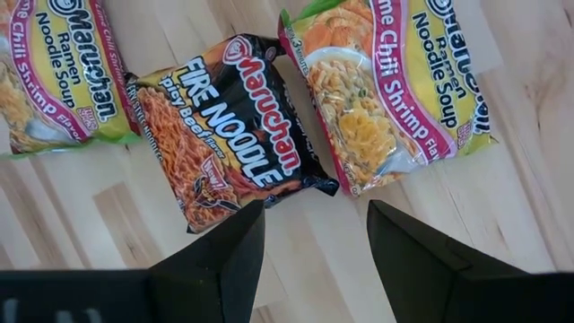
Question: Is moving up or moving down in the wrist cam view what aims the gripper at the dark Maruchan noodle packet at 216,113?
Answer: up

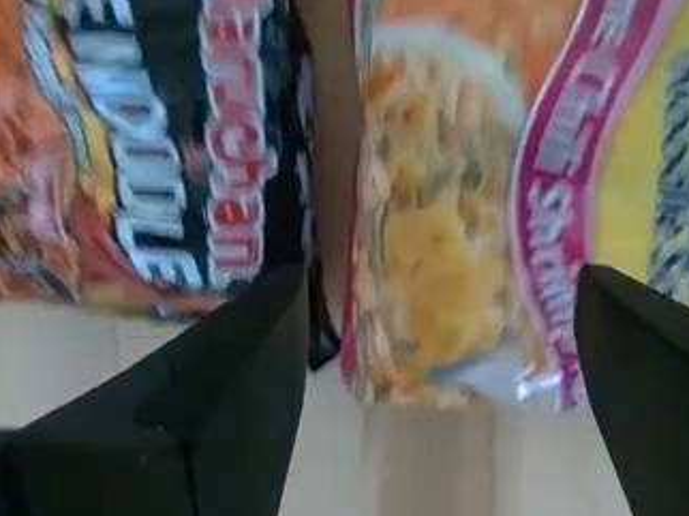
Question: Is moving up or moving down in the wrist cam view what aims the gripper at the dark Maruchan noodle packet at 127,97?
Answer: up

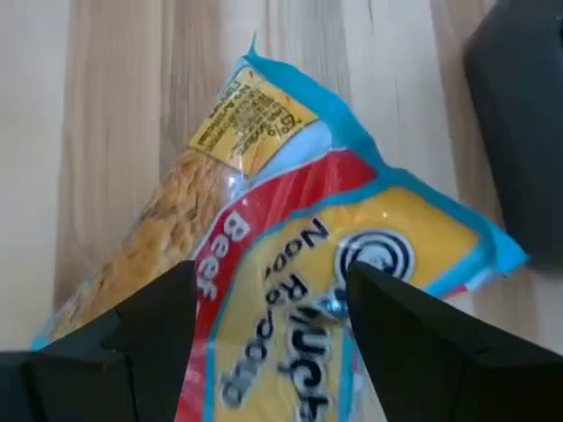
Question: Is moving up or moving down in the wrist cam view what aims the gripper at the packet at 282,204?
Answer: up

